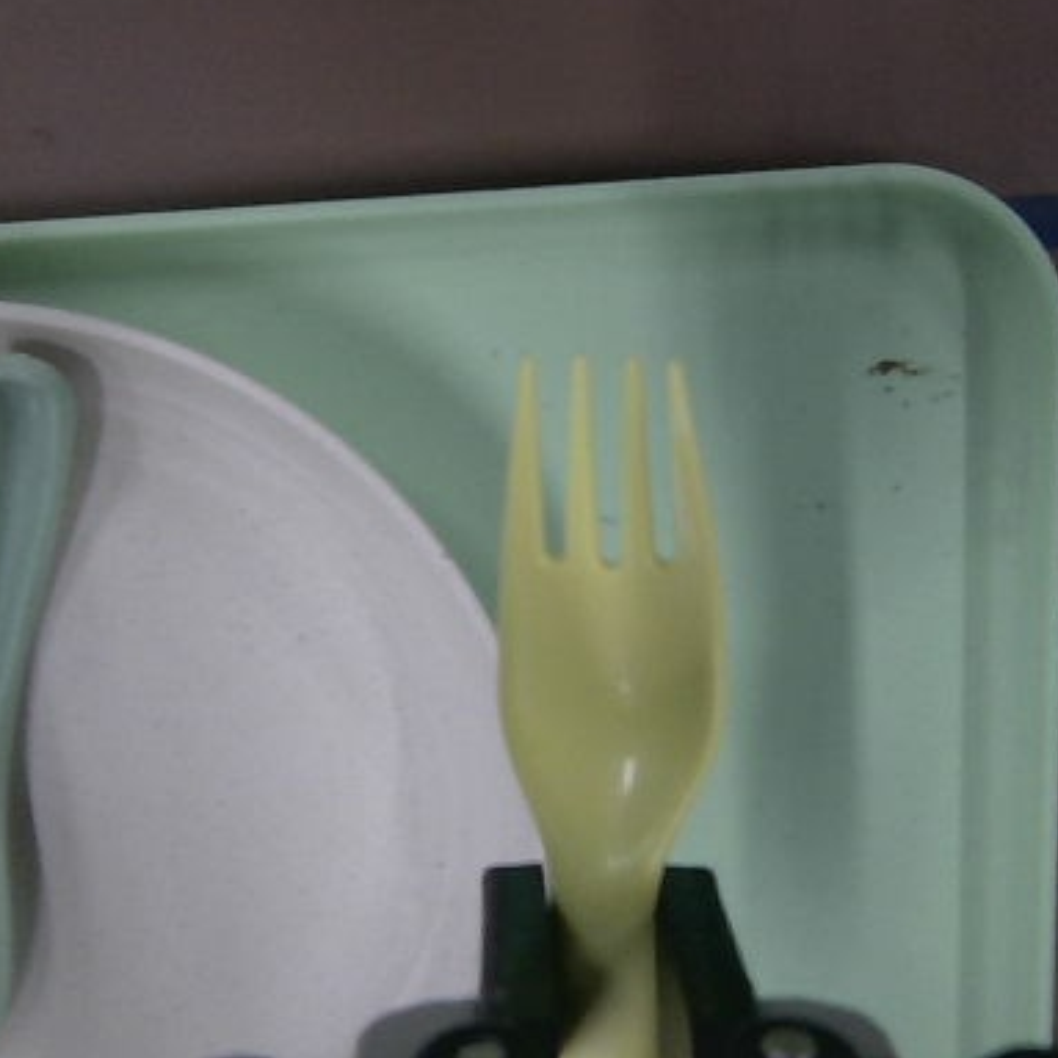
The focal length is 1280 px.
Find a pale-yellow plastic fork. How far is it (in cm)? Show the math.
Position in the image: (611, 645)
Edge pixels: (512, 754), (714, 754)
Size in the image = 714 - 512 = 202 px
Real size ≈ 2.4 cm
Distance from the camera = focal length × real size / size in the image = 1280 × 2.4 / 202 = 15.2 cm
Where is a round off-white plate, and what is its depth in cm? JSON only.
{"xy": [272, 791], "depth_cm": 25.0}
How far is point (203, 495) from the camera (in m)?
0.239
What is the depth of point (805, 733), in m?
0.254
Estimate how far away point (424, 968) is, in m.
0.258
